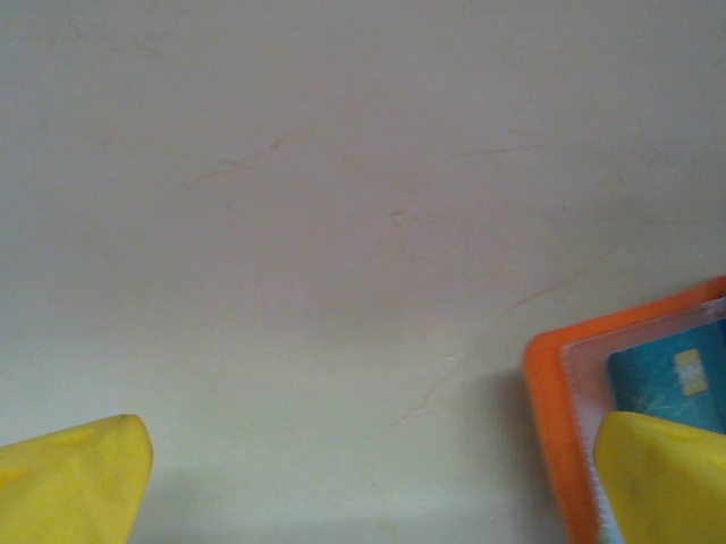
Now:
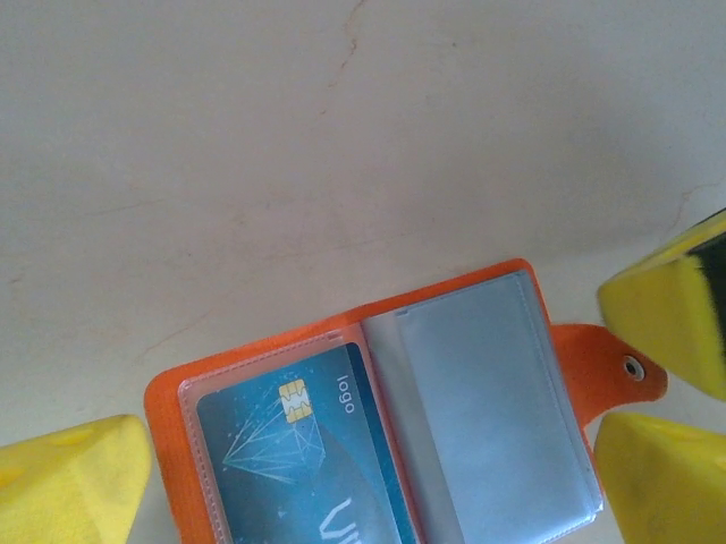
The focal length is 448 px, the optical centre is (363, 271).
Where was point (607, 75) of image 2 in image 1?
out of view
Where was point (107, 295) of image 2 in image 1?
[481, 239]
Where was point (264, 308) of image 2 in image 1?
[641, 276]
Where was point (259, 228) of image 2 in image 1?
[639, 186]
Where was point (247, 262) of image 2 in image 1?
[625, 222]
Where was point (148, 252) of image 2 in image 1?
[523, 199]
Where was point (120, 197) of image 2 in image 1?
[499, 139]
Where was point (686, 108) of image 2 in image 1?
out of view
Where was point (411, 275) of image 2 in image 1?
out of view
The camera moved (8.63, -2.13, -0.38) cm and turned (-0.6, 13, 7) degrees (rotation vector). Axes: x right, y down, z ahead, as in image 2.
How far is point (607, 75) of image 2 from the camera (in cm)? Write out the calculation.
Same point in image 1: out of view, so can't triangulate
Estimated depth ~ 20.2 cm
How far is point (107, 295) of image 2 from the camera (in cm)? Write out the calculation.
Same point in image 1: (481, 239)
Lens distortion: small
With the camera's turn undone = (481, 239) rotated by (0.6, -13, -7) degrees = (372, 228)
Shift in x = 372 - 107 = 265 px
Pixels from centre = 372 - 363 = 9 px
Depth = (focal length * move right - pixels from centre * move ahead) / shift = (448 * 8.63 - 9 * (-0.38)) / 265 = (3866.24 - (-3.42)) / 265 = 3869.66 / 265 = 14.6 cm
